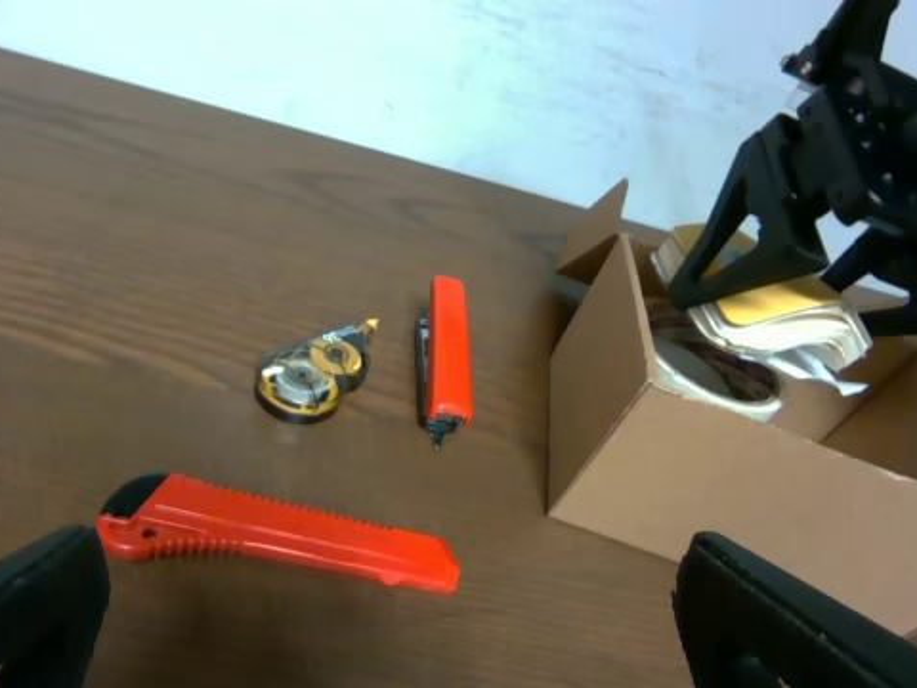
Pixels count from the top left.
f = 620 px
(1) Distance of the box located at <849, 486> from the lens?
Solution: Around 24.8cm.
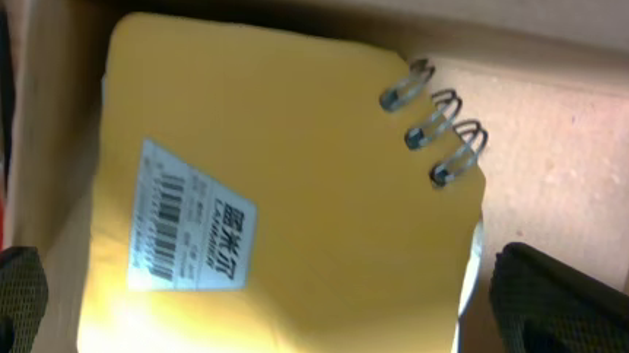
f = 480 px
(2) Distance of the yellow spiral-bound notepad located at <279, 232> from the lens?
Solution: Around 9.0cm.
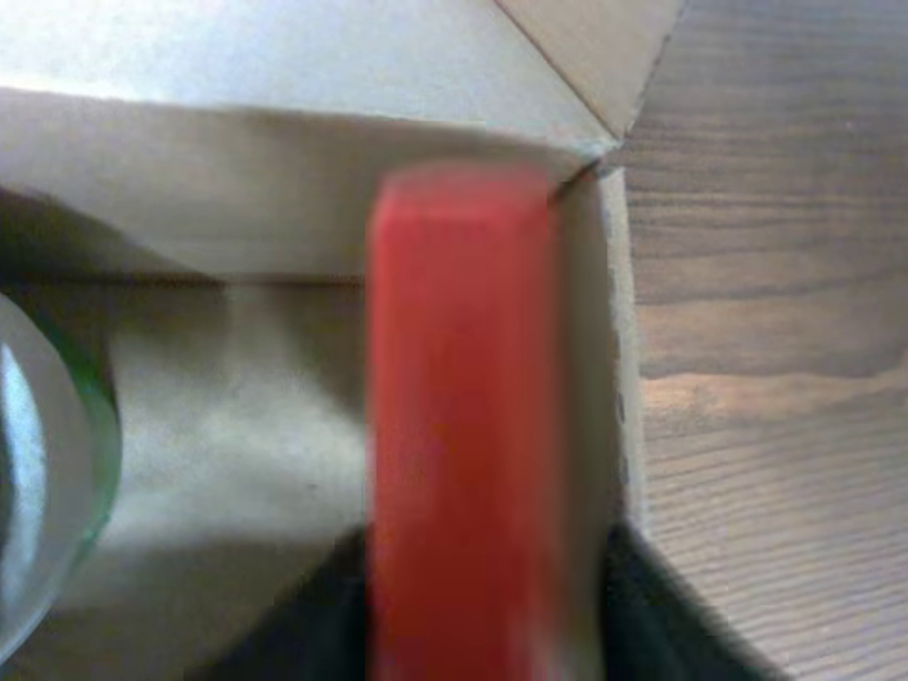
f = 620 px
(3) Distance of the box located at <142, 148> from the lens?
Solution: Around 8.9cm.
